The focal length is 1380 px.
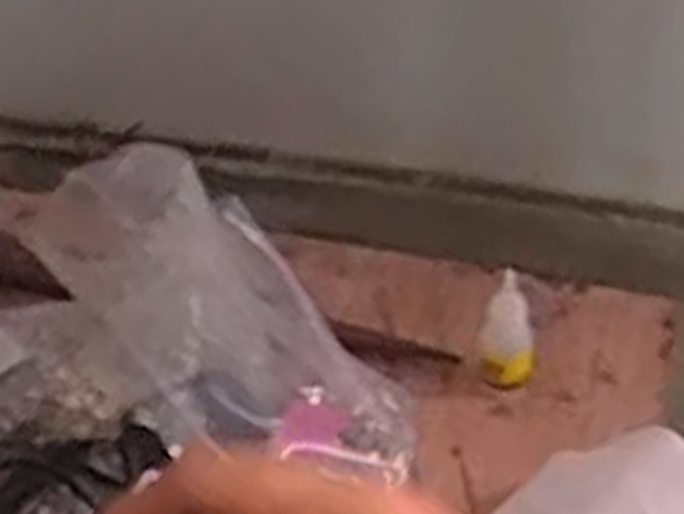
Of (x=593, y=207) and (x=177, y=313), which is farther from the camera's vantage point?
(x=593, y=207)

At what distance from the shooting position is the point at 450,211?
1787 millimetres

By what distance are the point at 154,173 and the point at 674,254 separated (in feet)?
4.289

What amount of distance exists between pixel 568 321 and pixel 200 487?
0.489m

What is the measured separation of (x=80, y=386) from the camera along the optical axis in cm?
64.4

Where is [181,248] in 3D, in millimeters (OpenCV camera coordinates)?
(-73, -4, 633)

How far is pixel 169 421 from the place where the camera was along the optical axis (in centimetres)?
64.6

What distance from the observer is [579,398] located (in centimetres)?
75.7

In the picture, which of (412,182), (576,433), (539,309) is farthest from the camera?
(412,182)

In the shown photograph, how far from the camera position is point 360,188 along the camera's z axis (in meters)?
1.807

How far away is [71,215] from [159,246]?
0.229ft

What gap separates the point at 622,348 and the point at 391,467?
23.1 centimetres

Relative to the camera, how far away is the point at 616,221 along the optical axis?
1.785m

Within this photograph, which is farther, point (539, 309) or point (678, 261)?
point (678, 261)

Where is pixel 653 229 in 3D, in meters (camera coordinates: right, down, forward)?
(0.400, -0.035, 1.775)

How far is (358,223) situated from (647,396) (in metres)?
1.133

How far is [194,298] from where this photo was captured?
25.15 inches

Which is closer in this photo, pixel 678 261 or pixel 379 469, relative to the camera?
pixel 379 469

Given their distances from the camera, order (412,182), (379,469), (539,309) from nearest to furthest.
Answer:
1. (379,469)
2. (539,309)
3. (412,182)

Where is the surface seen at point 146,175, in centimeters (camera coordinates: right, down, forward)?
(-9.3, -3.8, 65.9)

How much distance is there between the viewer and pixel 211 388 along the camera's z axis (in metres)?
0.636

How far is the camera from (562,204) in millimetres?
1780

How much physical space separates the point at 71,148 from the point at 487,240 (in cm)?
58.7
